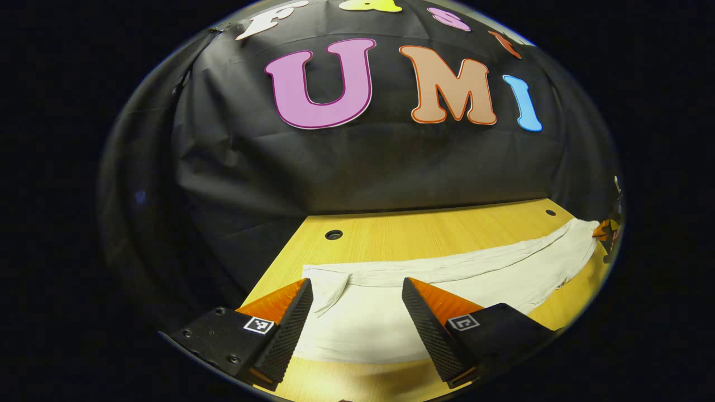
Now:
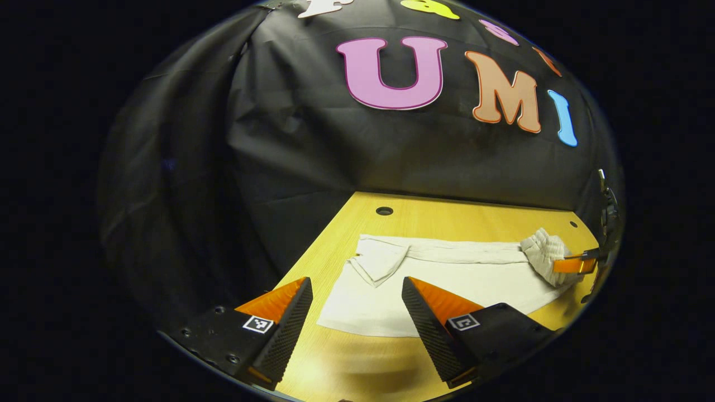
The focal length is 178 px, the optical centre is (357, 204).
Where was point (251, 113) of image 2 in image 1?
[193, 150]
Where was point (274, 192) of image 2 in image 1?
[229, 228]
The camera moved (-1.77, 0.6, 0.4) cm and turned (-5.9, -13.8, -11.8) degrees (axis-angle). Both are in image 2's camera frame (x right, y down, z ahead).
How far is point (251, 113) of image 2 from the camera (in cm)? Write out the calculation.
Same point in image 1: (193, 150)
Lens distortion: too large to triangulate
Depth by eye ~ 38.2 cm
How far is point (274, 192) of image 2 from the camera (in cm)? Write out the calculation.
Same point in image 1: (229, 228)
Lens distortion: too large to triangulate
Depth by eye ~ 52.9 cm
